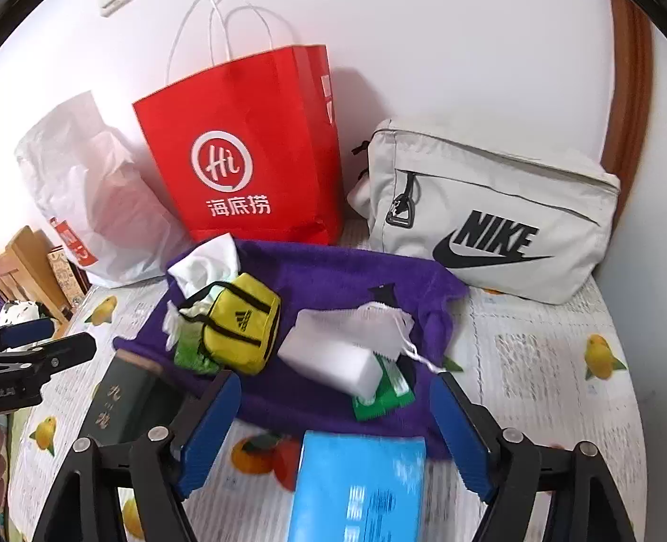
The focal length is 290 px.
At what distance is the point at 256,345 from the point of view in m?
0.28

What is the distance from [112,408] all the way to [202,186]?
0.940 feet

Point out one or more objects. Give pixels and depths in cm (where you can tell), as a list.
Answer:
- red paper bag (244, 156): 30.6 cm
- white sock (207, 260): 32.9 cm
- purple towel (330, 270): 37.1 cm
- white mesh bag (368, 322)
- blue box (353, 511): 13.7 cm
- grey Nike bag (495, 222): 27.5 cm

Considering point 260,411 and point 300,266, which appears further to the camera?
point 300,266

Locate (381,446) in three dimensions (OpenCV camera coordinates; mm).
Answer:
(32, 117, 169)

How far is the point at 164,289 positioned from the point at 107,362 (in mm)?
147

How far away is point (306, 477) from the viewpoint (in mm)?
160

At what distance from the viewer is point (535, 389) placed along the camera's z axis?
0.746 ft

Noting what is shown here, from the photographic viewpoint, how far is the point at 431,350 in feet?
0.83

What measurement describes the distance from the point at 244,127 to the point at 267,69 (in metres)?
0.07

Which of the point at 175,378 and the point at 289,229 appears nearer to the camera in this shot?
the point at 175,378

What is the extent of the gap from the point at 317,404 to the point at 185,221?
331mm

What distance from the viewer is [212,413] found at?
3.09 inches

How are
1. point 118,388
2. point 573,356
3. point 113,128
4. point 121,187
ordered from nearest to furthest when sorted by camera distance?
point 118,388 < point 573,356 < point 121,187 < point 113,128

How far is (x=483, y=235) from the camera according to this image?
285 millimetres

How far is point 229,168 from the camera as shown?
0.32 meters

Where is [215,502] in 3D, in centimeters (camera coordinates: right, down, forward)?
(-11.0, 20.8, 18.7)

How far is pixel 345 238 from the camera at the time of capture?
1.432 feet
